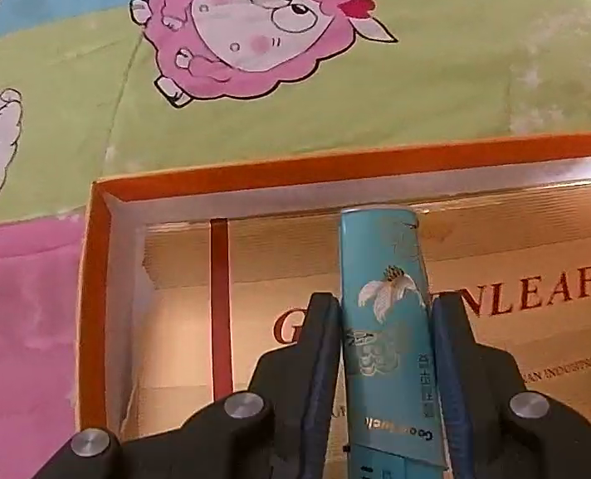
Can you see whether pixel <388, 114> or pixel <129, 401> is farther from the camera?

Pixel <388, 114>

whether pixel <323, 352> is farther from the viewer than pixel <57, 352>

No

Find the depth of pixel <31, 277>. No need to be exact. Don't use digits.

One hundred eighty-three millimetres

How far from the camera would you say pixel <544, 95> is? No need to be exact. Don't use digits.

One hundred ninety-nine millimetres

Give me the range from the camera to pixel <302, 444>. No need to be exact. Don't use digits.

Eighty millimetres

